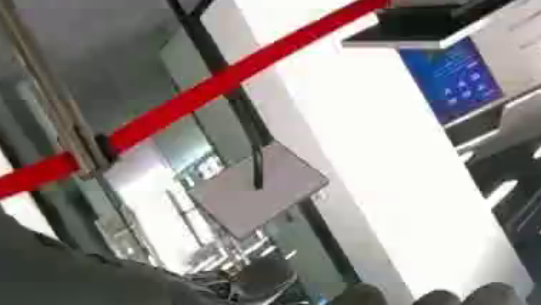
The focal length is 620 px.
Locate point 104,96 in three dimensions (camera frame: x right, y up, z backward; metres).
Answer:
(-1.112, 0.390, -4.459)

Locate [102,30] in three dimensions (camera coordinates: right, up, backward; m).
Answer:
(-0.895, 0.666, -3.526)

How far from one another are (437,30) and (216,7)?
2721 millimetres

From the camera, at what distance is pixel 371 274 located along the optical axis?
3.821m

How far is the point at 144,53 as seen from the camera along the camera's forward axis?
4.316 m

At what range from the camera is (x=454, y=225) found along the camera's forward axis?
3904 millimetres

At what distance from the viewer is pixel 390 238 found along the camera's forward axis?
3.654m

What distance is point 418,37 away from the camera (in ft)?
4.270

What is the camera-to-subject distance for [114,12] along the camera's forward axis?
336.6cm

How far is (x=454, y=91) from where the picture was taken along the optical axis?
315.49 inches

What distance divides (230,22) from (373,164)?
48.33 inches

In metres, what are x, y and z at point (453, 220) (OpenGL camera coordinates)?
(1.199, -0.444, -3.913)

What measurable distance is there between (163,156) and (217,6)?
138.6cm

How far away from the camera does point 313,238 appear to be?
14.037ft

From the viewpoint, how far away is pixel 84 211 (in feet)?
14.547
